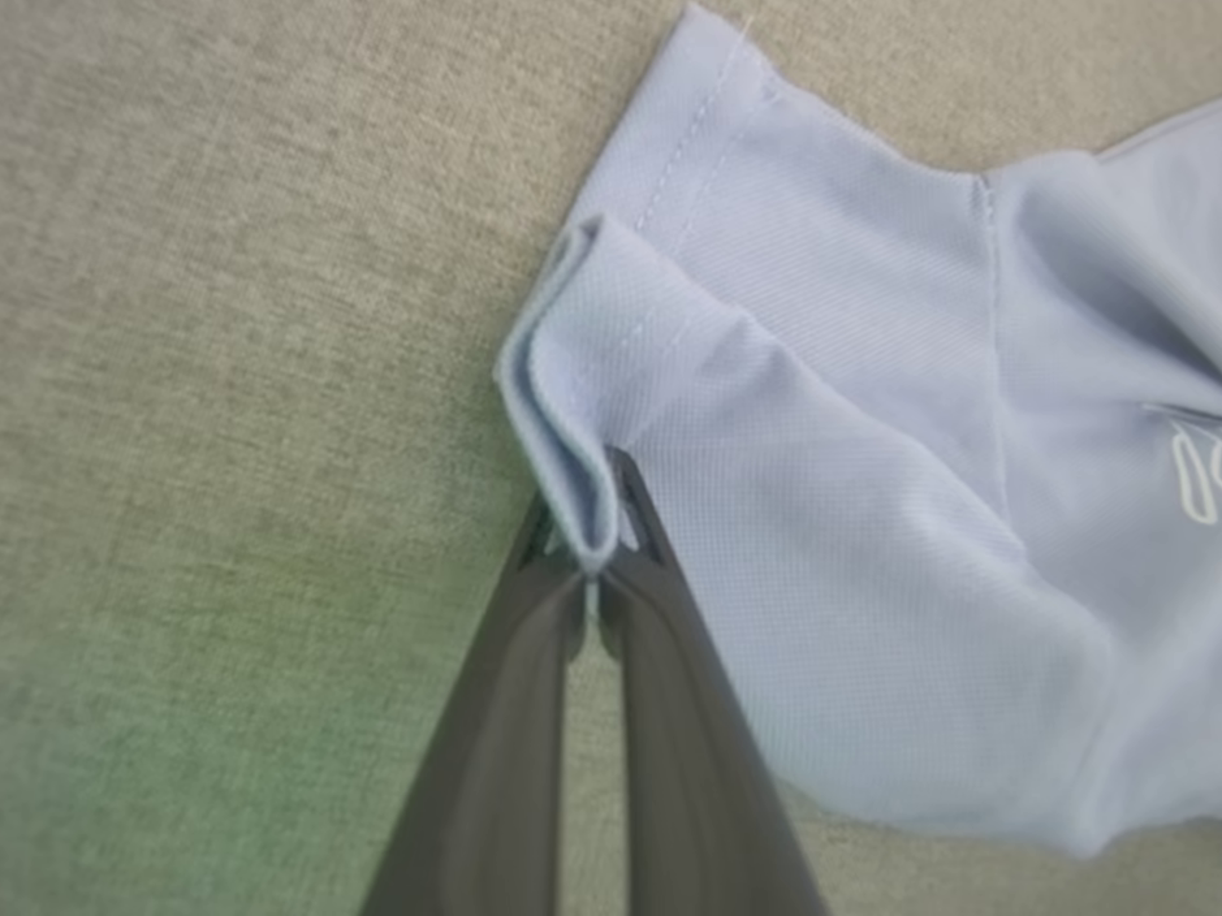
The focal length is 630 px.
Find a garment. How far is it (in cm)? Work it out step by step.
Location: (1000, 397)
Opposite edges: (933, 831), (974, 175)
Span in the image = √((974 − 933)² + (831 − 175)²) = 657 px
Real span ≈ 12.5 cm
Depth = focal length × real span ÷ span in the image = 630 × 12.5 ÷ 657 = 12.0 cm
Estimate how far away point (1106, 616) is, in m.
0.128
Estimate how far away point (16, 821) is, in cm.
8.2
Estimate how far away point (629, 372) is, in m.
0.099
